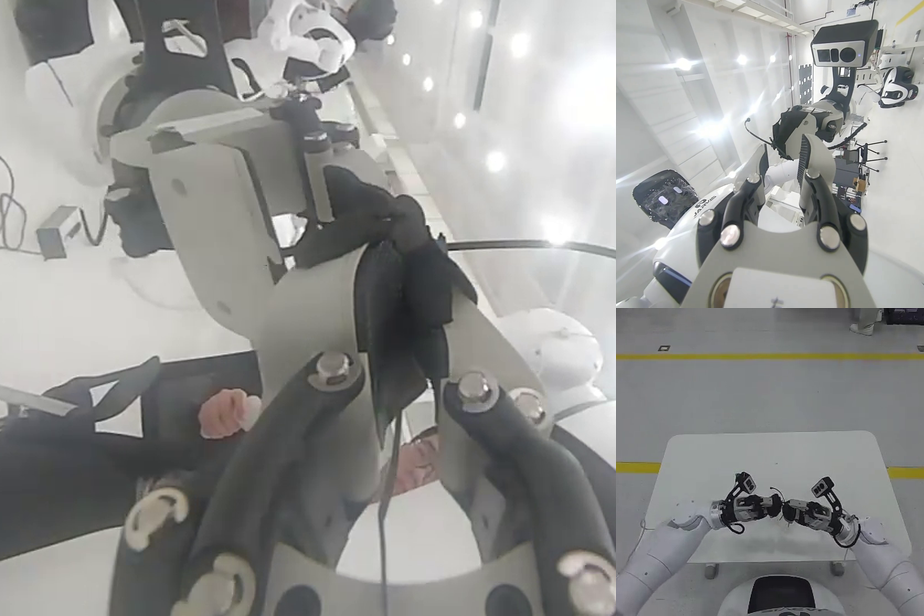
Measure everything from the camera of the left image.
camera-to-pixel (30, 331) distance: 2.04 m
pixel (519, 33) camera distance: 4.78 m
direct distance pixel (30, 331)–pixel (127, 343): 0.88 m
pixel (127, 343) range from camera: 2.92 m
camera depth of pixel (187, 19): 0.23 m
direct distance pixel (545, 170)–pixel (519, 33): 1.57 m
